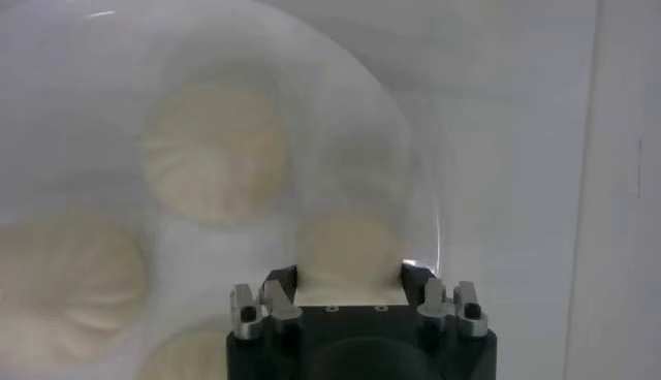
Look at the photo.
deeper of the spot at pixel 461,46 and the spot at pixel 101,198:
spot at pixel 461,46
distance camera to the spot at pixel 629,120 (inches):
12
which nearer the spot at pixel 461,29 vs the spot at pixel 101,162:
spot at pixel 101,162
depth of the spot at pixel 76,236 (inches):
7
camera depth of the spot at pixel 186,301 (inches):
8
